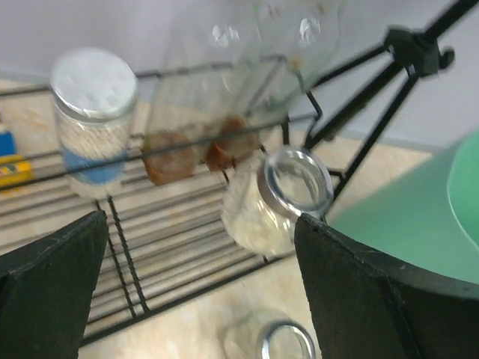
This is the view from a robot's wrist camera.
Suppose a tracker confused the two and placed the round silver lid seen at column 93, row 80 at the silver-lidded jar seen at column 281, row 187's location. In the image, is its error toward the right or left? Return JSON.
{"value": "right"}
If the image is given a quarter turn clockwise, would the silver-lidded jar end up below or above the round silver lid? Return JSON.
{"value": "below"}
